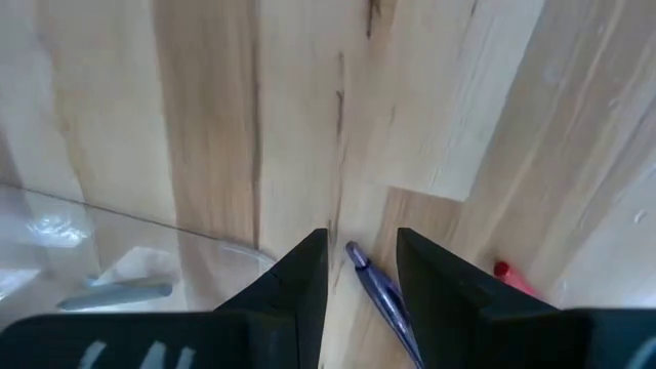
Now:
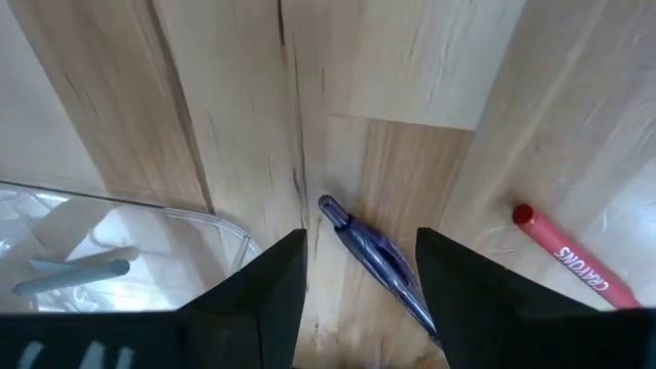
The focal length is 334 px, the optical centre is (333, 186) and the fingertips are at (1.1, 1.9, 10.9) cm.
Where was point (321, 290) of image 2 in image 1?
[332, 334]
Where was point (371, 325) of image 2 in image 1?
out of view
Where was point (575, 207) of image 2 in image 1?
[539, 266]
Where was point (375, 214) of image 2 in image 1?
[387, 262]
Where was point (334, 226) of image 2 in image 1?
[355, 266]
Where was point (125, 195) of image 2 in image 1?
[188, 226]
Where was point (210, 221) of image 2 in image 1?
[253, 255]
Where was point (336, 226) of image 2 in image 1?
[357, 266]
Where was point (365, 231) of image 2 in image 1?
[379, 273]
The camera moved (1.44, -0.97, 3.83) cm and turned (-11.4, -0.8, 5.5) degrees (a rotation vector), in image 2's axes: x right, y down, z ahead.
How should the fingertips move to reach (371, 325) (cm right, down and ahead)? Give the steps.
In image 1: out of view, so can't triangulate
Depth by eye ≈ 18.4 cm
Right of the camera = (x − centre x) × depth / focal length = (371 − 333) × 18.4 / 334 = 2.1 cm
Down from the camera = (y − centre y) × depth / focal length = (325 − 186) × 18.4 / 334 = 7.7 cm
From the fingertips = (right, down, depth) − fingertips = (2.1, 7.7, 18.4) − (1.1, 1.9, 10.9) = (1.0, 5.8, 7.5) cm
Between the fingers? no
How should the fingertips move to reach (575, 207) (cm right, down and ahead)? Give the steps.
In image 1: (539, 266)
Lens distortion: small
Corrected for the turn = (539, 266) rotated by (11.4, 0.8, -5.5) degrees = (544, 179)
Parallax in x = 544 − 575 = -31 px
Pixels from centre = 544 − 333 = 211 px
Depth = (focal length × move right − pixels from centre × move ahead) / parallax = (334 × 1.44 − 211 × 3.83) / (-31) = (480.96 − 808.13) / (-31) = -327.17 / (-31) = 10.6 cm
Right of the camera = (x − centre x) × depth / focal length = (575 − 333) × 10.6 / 334 = 7.7 cm
Down from the camera = (y − centre y) × depth / focal length = (207 − 186) × 10.6 / 334 = 0.7 cm
From the fingertips = (right, down, depth) − fingertips = (7.7, 0.7, 10.6) − (1.1, 1.9, 10.9) = (6.6, -1.2, -0.3) cm
Between the fingers? no
